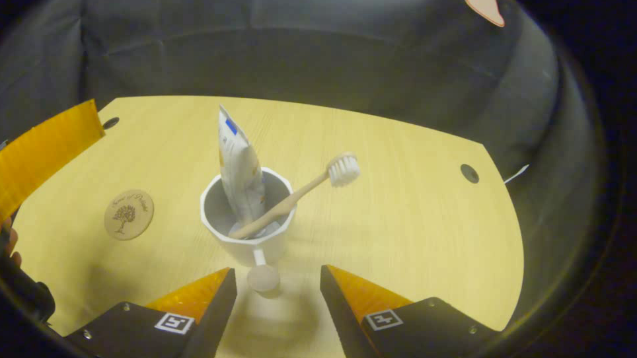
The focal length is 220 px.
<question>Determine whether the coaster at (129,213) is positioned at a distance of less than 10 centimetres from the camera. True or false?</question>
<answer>False</answer>
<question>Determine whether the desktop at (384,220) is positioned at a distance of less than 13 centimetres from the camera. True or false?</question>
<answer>False</answer>
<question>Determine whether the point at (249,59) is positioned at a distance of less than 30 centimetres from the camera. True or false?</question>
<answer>False</answer>
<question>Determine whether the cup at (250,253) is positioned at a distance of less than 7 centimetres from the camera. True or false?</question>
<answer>False</answer>
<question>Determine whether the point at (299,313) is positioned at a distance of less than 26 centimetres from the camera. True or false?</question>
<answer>True</answer>
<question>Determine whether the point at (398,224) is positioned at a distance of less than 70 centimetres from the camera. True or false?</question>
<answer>True</answer>
